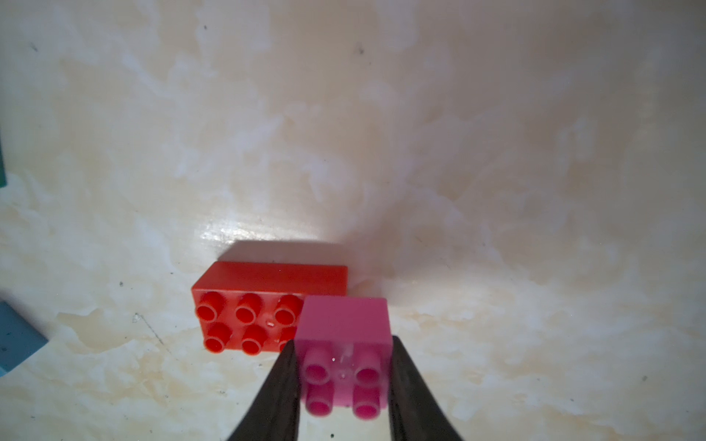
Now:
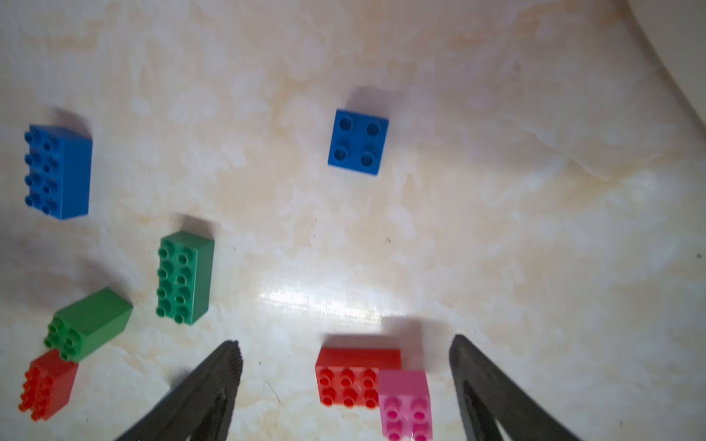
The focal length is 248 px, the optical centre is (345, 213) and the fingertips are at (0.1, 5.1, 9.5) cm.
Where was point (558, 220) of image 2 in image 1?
out of view
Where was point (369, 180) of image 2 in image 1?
out of view
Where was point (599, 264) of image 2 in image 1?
out of view
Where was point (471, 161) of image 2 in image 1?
out of view
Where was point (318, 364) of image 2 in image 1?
[200, 285]
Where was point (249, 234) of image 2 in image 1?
out of view
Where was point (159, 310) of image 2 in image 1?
out of view
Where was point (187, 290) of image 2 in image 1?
out of view
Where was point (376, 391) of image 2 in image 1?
[297, 330]
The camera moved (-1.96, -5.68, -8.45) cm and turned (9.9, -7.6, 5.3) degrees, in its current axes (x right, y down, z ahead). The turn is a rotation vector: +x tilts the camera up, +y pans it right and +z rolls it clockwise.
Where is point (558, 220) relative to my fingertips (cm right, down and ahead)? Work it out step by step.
Match in image 1: out of view, so can't triangulate
Depth: about 15.6 cm
Right of the camera = (x - centre x) * depth / focal length = (558 - 345) * 15.6 / 248 = 13.4 cm
Down from the camera = (y - centre y) * depth / focal length = (220 - 213) * 15.6 / 248 = 0.4 cm
Offset = (right, down, depth) - fingertips = (13.4, 0.4, 15.6) - (0.1, 5.1, 9.5) = (13.3, -4.7, 6.1) cm
Would the fingertips close on that exact spot? no
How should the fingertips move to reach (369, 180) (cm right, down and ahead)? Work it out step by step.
Match in image 1: out of view, so can't triangulate
Depth: about 17.1 cm
Right of the camera: about 1.7 cm
Down from the camera: about -2.1 cm
Offset = (right, down, depth) - fingertips = (1.7, -2.1, 17.1) - (0.1, 5.1, 9.5) = (1.6, -7.2, 7.6) cm
Would the fingertips close on that exact spot? no
